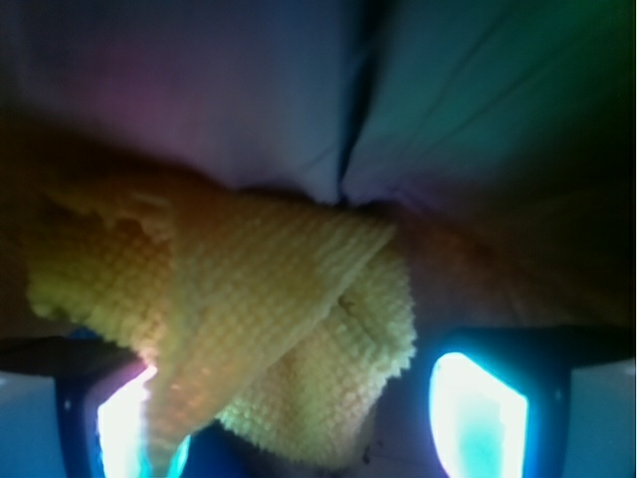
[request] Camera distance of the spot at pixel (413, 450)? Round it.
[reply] 10 cm from the camera.
